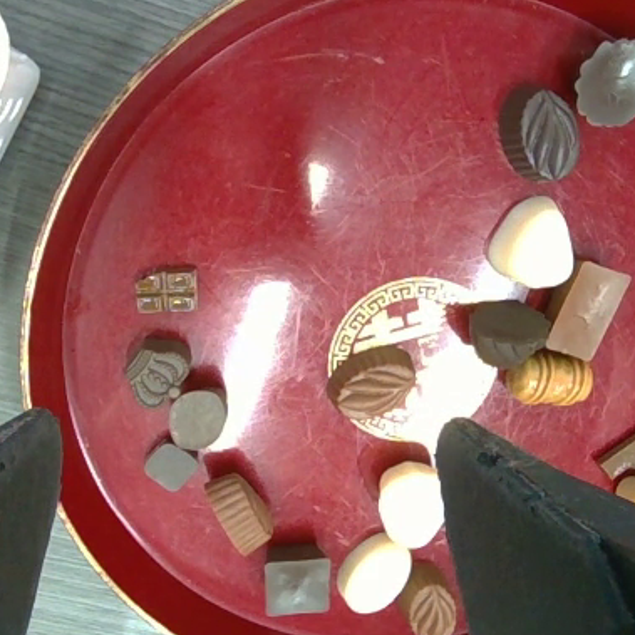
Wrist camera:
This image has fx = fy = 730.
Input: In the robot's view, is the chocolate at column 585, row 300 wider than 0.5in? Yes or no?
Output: Yes
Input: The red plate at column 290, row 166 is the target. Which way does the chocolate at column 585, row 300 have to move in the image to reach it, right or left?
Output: Left
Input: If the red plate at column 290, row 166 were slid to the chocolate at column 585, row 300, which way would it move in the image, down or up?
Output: Down
